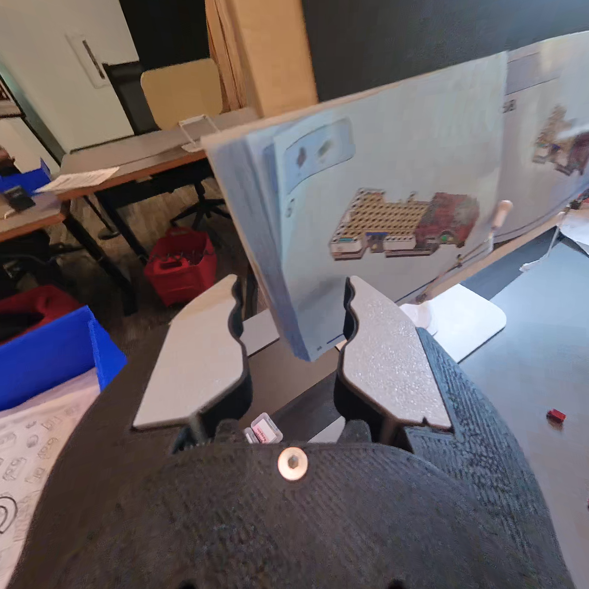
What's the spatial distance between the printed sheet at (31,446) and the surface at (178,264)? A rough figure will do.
It's about 1.27 m.
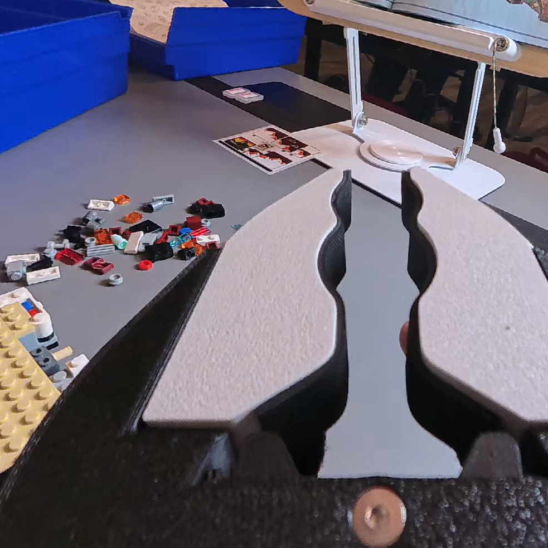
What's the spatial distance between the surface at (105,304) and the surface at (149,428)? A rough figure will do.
It's about 0.25 m.
